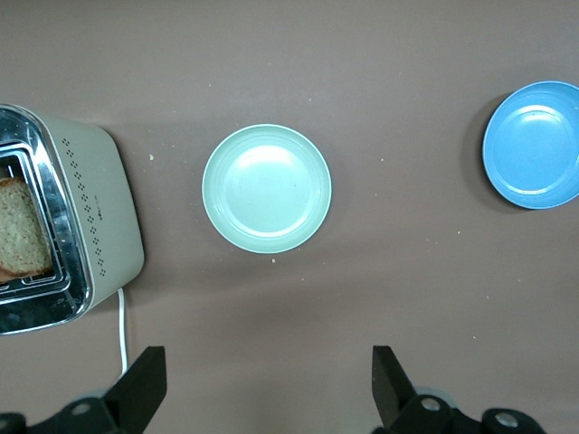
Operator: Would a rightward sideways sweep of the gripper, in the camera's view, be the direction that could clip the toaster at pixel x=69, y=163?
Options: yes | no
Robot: no
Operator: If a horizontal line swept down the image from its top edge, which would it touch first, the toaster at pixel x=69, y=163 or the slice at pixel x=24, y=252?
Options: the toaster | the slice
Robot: the toaster
